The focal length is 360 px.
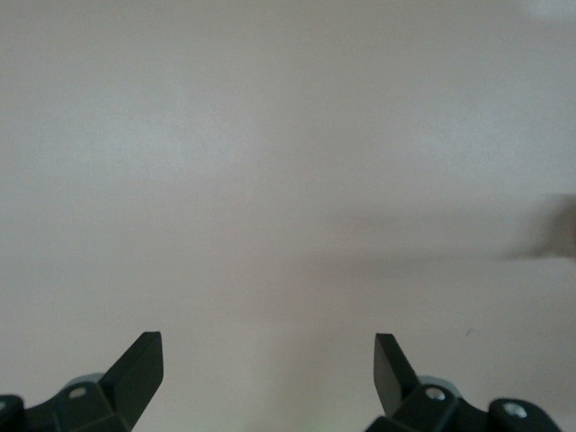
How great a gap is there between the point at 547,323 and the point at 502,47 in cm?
52.4

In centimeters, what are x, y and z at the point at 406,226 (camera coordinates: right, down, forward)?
(21.8, 1.9, 65.9)

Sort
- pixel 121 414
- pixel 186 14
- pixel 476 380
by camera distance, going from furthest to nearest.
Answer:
pixel 476 380
pixel 186 14
pixel 121 414

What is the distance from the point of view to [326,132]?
2.086ft

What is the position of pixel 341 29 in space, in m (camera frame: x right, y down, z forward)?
(0.092, -0.320, 0.614)

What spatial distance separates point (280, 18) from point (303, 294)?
48.9 cm

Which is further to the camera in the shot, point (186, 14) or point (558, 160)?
point (558, 160)

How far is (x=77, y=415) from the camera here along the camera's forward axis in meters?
0.097

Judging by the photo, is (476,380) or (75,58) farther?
(476,380)

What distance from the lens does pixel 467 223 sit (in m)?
0.661

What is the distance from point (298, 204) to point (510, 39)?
469 millimetres

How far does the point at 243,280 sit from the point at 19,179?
0.434 m

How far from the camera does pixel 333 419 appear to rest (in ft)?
2.315

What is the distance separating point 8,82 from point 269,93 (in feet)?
1.459

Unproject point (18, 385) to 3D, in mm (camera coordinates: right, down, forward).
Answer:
(-514, 322, 683)

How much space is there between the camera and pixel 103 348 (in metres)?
0.678

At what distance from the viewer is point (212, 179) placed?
64.3 centimetres

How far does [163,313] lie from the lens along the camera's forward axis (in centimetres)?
67.2

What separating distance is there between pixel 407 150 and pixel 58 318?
713 mm

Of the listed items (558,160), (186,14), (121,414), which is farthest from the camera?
(558,160)

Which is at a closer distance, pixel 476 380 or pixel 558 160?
pixel 558 160

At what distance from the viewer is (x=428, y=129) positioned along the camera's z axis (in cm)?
63.8

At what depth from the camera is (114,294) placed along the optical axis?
0.665 meters
